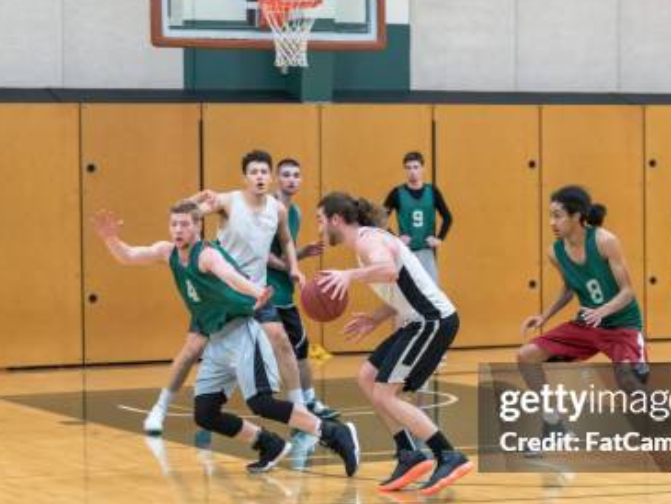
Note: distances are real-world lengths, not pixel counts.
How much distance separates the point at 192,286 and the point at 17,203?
10.7 m

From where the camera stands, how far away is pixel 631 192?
2870cm

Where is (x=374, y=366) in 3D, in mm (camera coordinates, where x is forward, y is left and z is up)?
(14010, -190, -565)

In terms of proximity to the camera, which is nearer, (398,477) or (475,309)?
(398,477)

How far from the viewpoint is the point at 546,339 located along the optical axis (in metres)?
15.8

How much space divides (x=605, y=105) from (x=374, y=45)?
14.0 feet

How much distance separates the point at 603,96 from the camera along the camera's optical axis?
29.7m

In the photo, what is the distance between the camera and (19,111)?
82.6 ft

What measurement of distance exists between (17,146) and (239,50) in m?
3.15

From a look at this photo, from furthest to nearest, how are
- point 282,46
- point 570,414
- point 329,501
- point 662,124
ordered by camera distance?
1. point 662,124
2. point 282,46
3. point 570,414
4. point 329,501

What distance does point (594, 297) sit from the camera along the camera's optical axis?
15.7 m

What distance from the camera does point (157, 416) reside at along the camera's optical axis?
713 inches

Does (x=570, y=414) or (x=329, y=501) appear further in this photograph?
(x=570, y=414)

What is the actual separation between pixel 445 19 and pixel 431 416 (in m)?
10.0

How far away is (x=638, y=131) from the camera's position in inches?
1132

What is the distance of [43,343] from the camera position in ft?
83.6

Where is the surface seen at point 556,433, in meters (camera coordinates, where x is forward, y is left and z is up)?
(16.78, -1.30, -1.07)

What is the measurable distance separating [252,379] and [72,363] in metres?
11.4

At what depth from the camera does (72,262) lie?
84.0ft

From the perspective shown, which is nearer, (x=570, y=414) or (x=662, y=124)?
(x=570, y=414)

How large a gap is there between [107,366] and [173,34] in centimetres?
350

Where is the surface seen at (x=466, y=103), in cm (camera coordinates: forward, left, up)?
(2804, -128, 146)

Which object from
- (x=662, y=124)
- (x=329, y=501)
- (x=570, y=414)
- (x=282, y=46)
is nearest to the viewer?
(x=329, y=501)
